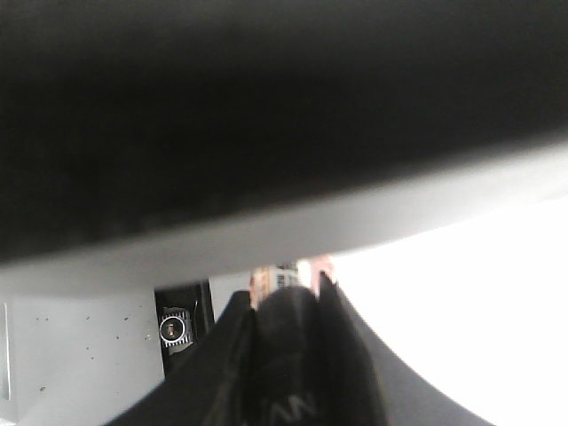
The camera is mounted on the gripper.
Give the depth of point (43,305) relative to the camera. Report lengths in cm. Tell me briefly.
About 57.7 centimetres.
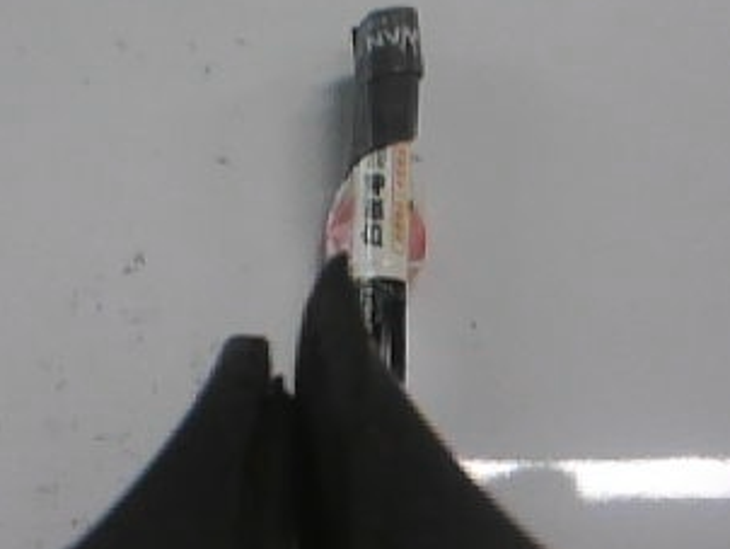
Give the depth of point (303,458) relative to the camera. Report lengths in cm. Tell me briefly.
About 11.5 centimetres.
